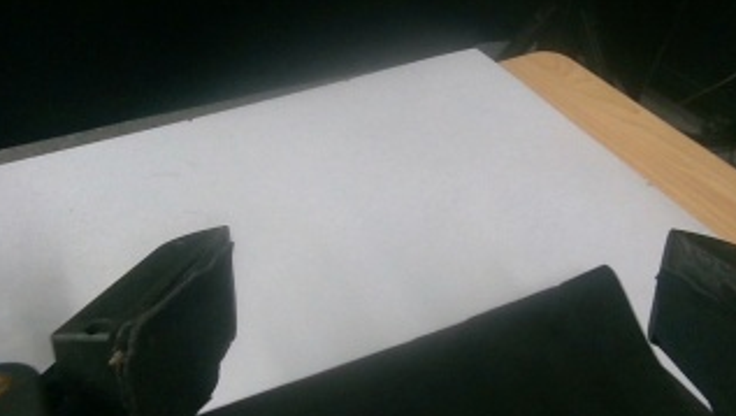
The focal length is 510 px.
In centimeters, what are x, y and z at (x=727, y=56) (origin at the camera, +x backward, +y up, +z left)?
(-113.4, 34.9, -83.2)

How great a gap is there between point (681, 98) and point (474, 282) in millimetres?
1254

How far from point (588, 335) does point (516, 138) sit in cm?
16.5

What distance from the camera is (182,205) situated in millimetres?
307

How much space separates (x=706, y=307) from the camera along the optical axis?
0.076m

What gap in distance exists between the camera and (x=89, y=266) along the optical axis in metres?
0.274

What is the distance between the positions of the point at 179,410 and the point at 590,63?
1.361m

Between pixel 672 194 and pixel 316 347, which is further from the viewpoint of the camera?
pixel 672 194

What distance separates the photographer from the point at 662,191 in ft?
1.121

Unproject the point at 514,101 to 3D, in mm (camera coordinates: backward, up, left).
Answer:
(-386, 82, -113)

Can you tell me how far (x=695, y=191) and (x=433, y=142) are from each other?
0.616 ft

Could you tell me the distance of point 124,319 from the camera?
6.4cm

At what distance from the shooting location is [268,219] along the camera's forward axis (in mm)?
298

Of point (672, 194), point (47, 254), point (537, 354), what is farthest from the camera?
point (672, 194)

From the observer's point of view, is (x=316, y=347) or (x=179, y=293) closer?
(x=179, y=293)

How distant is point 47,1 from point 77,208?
21.3 centimetres

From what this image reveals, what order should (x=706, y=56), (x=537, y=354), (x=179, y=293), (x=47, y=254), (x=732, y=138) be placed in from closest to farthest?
1. (x=179, y=293)
2. (x=537, y=354)
3. (x=47, y=254)
4. (x=706, y=56)
5. (x=732, y=138)

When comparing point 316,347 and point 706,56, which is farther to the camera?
point 706,56

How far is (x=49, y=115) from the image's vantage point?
45.4 centimetres

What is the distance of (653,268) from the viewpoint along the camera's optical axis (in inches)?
10.55

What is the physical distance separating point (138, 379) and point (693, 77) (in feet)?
4.717

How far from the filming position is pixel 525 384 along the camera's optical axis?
0.712ft

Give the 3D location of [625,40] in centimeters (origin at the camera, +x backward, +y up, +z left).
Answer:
(-121.8, 41.0, -63.2)
